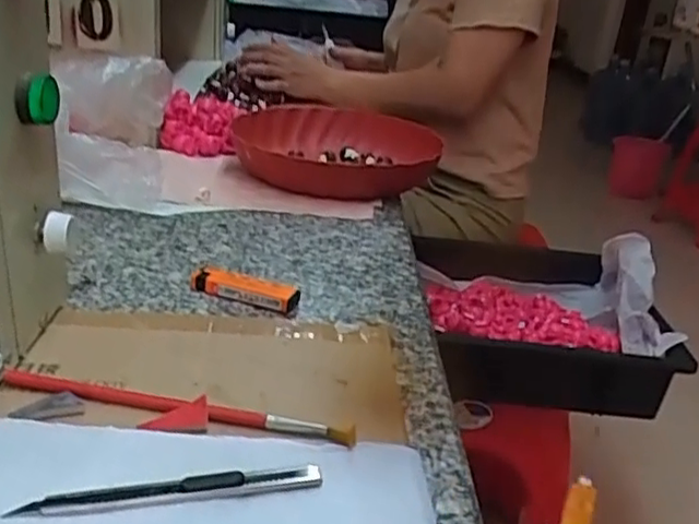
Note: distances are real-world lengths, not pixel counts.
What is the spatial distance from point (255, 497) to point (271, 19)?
47.35 inches

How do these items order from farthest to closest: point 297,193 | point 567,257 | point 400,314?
point 567,257, point 297,193, point 400,314

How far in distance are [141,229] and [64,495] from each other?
342 mm

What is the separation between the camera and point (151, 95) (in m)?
0.791

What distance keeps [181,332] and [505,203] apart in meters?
0.781

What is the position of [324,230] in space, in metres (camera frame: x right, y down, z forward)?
(-0.023, -0.029, 0.662)

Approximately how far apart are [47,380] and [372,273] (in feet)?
0.913

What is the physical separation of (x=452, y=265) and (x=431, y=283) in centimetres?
3.9

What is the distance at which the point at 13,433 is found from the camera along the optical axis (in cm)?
34.7

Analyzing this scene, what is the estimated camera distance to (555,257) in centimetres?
102.6

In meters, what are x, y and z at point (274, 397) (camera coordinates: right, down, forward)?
(-0.043, 0.079, 0.411)

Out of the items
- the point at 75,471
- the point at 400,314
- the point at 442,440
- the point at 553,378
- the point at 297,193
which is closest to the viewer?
the point at 75,471

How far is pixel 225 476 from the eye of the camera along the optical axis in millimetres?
333

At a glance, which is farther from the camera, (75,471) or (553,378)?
(553,378)

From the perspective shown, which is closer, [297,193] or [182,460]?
[182,460]

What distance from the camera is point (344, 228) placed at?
2.217ft

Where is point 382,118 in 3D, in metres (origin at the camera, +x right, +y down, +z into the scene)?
(0.041, -0.175, 0.868)

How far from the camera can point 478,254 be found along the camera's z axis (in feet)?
3.316

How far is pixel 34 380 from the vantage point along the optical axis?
0.394 metres

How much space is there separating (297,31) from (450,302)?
2.371 ft

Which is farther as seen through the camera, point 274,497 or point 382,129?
point 382,129

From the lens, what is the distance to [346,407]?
411 millimetres

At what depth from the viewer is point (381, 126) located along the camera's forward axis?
877 mm
